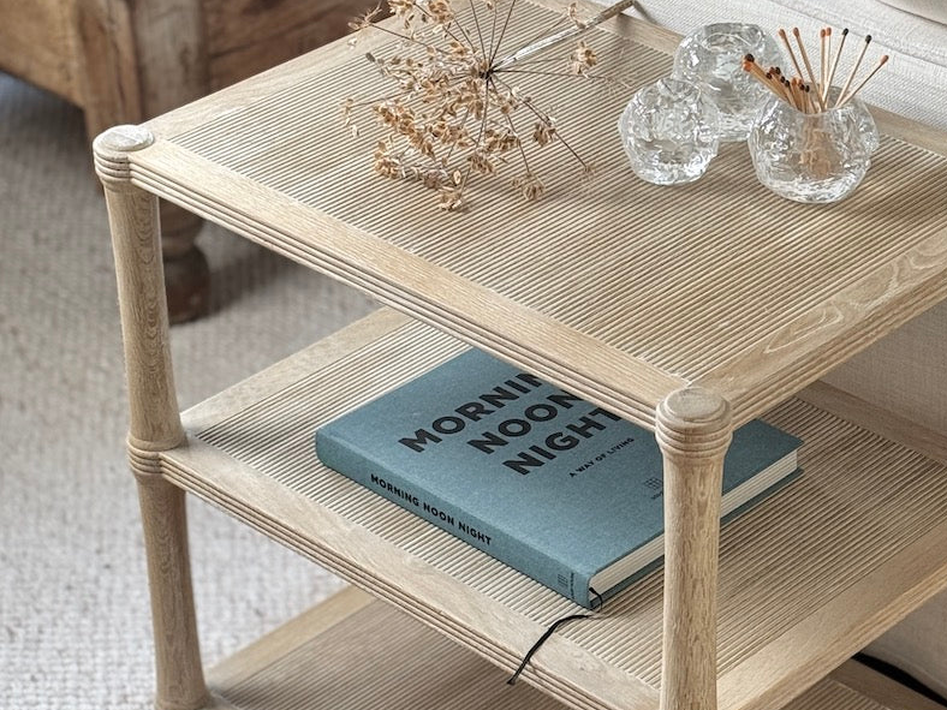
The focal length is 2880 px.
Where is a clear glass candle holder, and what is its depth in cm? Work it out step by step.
Location: (813, 150)
Endpoints: (749, 151), (879, 143)
Apparent span = √((879 - 749)² + (151 - 143)²) = 130 px
Actual span ≈ 9.3 cm
Depth = focal length × actual span / apparent span = 2880 × 9.3 / 130 = 206.0 cm
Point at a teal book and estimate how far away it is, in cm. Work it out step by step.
Location: (534, 471)
Endpoints: (316, 434), (792, 475)
Apparent span = √((792 - 316)² + (475 - 434)²) = 478 px
Actual span ≈ 36.3 cm
Depth = focal length × actual span / apparent span = 2880 × 36.3 / 478 = 218.7 cm
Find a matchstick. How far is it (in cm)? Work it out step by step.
Location: (808, 67)
Endpoints: (797, 25), (817, 108)
Apparent span = √((817 - 797)² + (108 - 25)²) = 85 px
Actual span ≈ 6.1 cm
Depth = focal length × actual span / apparent span = 2880 × 6.1 / 85 = 206.7 cm
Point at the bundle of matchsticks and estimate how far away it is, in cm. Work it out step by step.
Location: (806, 76)
Endpoints: (745, 71), (887, 61)
Apparent span = √((887 - 745)² + (71 - 61)²) = 142 px
Actual span ≈ 10.3 cm
Depth = focal length × actual span / apparent span = 2880 × 10.3 / 142 = 208.9 cm
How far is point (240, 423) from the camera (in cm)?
229.7
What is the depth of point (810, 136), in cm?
203.6
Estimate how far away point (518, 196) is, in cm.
208.0
